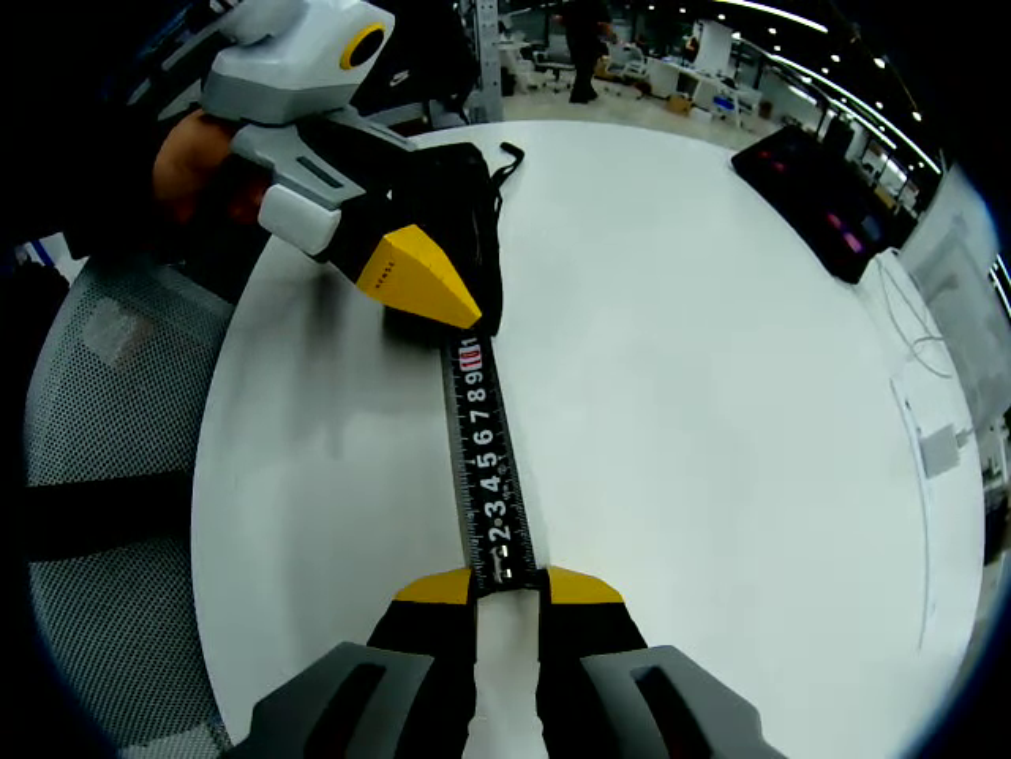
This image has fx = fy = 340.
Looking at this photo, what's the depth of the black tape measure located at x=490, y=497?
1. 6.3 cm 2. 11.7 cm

2

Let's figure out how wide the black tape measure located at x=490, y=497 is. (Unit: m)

0.022 m

